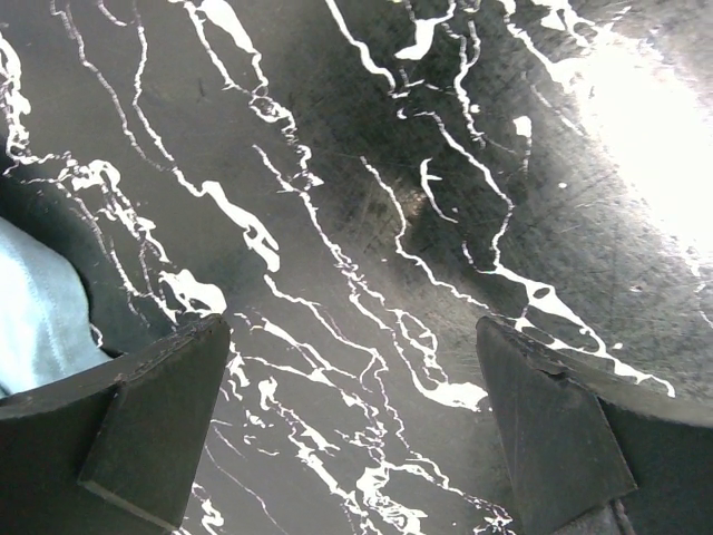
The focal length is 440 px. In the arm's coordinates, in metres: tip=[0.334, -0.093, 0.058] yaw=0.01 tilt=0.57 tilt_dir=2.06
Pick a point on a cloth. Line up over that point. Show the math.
Cloth: pixel (48, 346)
Where the gripper would land: (385, 277)
Error right in the image: about -0.188 m
Error up in the image: about -0.057 m
Image right, in the arm's axes = (cos(yaw), sin(yaw)) = (cos(0.01), sin(0.01)) = (1.000, 0.010)
Image up, in the arm's axes = (-sin(yaw), cos(yaw)) = (-0.010, 1.000)
Move = error right * image right + error up * image up = -0.188 * (1.000, 0.010) + (-0.057) * (-0.010, 1.000) = (-0.187, -0.059) m
Target = tip + move = (0.334, -0.093) + (-0.187, -0.059) = (0.147, -0.152) m
Distance to move = sqrt((-0.187)^2 + (-0.059)^2) = 0.196 m
Lined up to begin with (within 0.02 m)? 0.196 >= 0.02, so no
